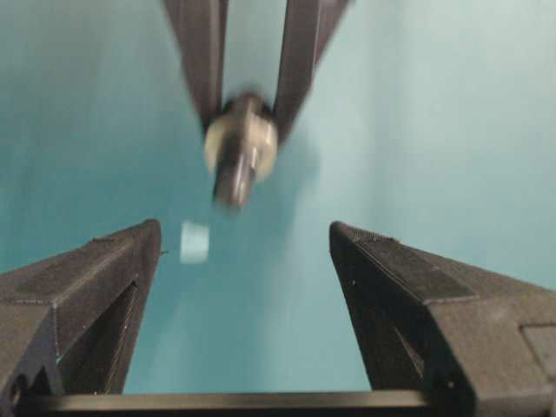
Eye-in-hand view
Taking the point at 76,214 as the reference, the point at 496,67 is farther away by 4.0 centimetres.
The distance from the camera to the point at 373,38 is 27.5 centimetres.
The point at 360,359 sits 23.9 centimetres from the camera.
